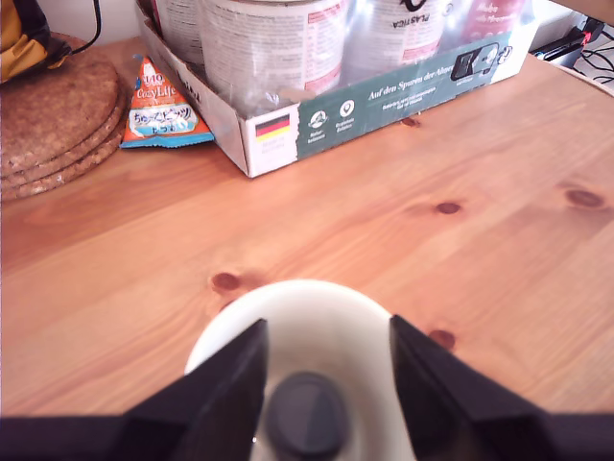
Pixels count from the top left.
1. Estimate the camera's range to the blue coffee cup located at (321, 322).
16.8 cm
2. Which one is more in the foreground, point (144, 37) or point (211, 185)?
point (211, 185)
3. Let me know the depth of point (463, 185).
33.1 cm
